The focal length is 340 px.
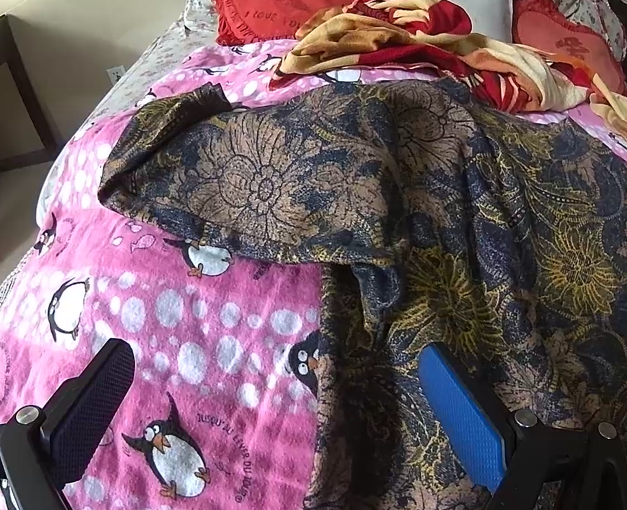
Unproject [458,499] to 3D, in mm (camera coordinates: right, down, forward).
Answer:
(80, 126, 134)

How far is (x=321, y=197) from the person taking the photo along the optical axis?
8.00 inches

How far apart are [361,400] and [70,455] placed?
151mm

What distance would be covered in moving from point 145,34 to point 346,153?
124.1 centimetres

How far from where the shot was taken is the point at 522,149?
9.73 inches

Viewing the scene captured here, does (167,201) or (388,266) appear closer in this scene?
(388,266)

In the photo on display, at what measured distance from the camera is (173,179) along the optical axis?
0.25m

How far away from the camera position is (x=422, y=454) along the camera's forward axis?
15.4cm

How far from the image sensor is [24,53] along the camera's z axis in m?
0.87

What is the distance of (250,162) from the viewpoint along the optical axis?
9.18 inches

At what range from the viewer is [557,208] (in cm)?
23.1

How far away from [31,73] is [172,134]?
149.2 cm

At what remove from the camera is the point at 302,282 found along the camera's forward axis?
22.3 cm

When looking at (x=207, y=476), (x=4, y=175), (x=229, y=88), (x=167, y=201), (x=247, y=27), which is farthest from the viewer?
(x=4, y=175)

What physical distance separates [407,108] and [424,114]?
1.6 centimetres

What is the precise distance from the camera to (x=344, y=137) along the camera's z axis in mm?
206

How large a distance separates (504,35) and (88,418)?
91.5 cm

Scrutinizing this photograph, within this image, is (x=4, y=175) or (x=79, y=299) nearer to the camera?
(x=79, y=299)

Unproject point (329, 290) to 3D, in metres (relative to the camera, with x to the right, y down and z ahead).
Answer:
(0.010, 0.020, 0.197)

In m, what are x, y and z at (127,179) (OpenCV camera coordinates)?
(-0.150, -0.062, 0.244)

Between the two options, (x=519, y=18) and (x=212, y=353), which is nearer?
(x=212, y=353)

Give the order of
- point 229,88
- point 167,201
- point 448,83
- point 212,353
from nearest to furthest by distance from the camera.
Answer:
point 212,353, point 167,201, point 448,83, point 229,88

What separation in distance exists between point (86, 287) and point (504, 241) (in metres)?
0.29
